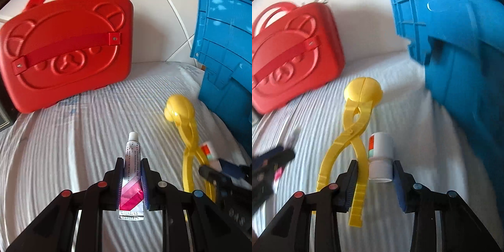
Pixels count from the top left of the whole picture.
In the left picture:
If I'm looking through this camera, how far away is the white ribbed bedcover at [54, 155]?
(A) 15 centimetres
(B) 11 centimetres
-> (A)
How far is the small pink-striped tube at [131, 186] from where the picture was taken?
(A) 5 centimetres
(B) 3 centimetres
(C) 16 centimetres
(D) 9 centimetres
-> (D)
Where along the depth axis is pixel [205, 127], counting from the camera?
(A) 11 centimetres
(B) 36 centimetres
(C) 20 centimetres
(D) 67 centimetres
-> (C)
Of pixel [62, 164] and pixel [129, 193], which is a longer way from the camera?
(A) pixel [129, 193]
(B) pixel [62, 164]
-> (B)
